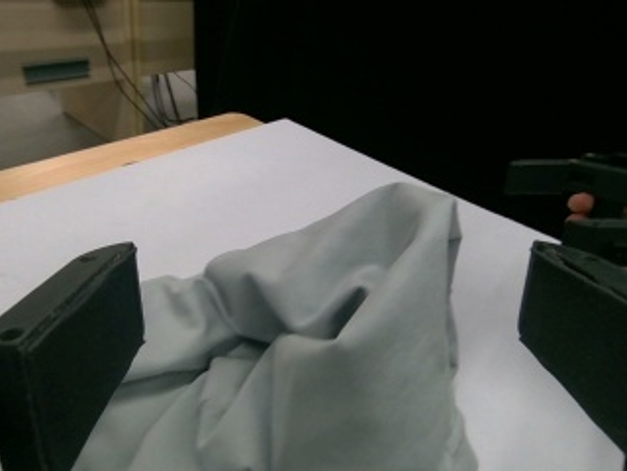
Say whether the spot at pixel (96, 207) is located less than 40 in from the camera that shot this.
yep
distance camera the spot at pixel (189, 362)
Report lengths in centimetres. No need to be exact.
Looks like 26 cm.
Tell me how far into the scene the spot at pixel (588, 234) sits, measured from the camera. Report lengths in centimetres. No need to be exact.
It's roughly 22 cm from the lens.
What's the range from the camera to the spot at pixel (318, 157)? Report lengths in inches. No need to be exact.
It's roughly 22 in from the lens.
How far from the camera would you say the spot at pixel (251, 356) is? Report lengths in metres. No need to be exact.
Maybe 0.27 m.
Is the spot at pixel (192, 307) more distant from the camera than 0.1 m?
yep
